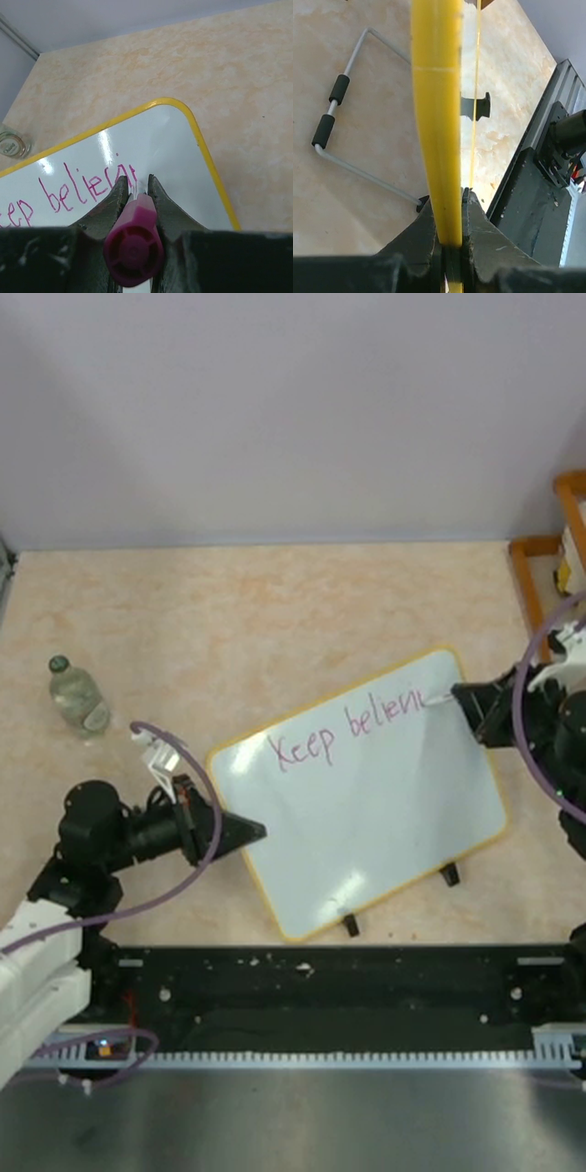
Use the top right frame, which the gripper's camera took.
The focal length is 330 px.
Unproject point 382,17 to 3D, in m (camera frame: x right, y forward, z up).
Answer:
(-0.060, 0.358, 0.139)

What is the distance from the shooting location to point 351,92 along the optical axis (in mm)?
287

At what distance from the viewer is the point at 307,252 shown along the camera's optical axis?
21.2 centimetres

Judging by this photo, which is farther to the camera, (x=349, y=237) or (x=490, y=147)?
(x=490, y=147)

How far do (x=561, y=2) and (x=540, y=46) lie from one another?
108mm

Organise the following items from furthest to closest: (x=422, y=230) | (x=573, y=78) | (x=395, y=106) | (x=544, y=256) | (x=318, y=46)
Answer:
(x=573, y=78), (x=544, y=256), (x=395, y=106), (x=318, y=46), (x=422, y=230)

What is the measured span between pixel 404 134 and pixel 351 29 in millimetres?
112

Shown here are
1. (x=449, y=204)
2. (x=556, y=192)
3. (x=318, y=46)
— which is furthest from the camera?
(x=556, y=192)

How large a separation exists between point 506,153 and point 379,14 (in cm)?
22.7

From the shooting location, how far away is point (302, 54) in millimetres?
269

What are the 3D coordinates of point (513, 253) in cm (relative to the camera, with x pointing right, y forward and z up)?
(1.9, 8.2, -2.7)

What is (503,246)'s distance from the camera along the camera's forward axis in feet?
0.286

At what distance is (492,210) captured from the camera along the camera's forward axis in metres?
0.367

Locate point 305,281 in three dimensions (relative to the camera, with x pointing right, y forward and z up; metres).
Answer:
(-0.014, 0.033, -0.014)

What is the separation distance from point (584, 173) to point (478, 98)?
0.275m

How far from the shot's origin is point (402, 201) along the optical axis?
0.280 m

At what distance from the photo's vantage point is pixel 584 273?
0.109 feet

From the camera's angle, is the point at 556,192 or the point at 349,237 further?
the point at 556,192

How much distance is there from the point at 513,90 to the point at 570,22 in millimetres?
320

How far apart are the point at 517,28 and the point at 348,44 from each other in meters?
0.419

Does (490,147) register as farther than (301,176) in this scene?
Yes

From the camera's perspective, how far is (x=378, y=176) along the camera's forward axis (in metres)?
0.273

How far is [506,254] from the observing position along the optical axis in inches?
3.19
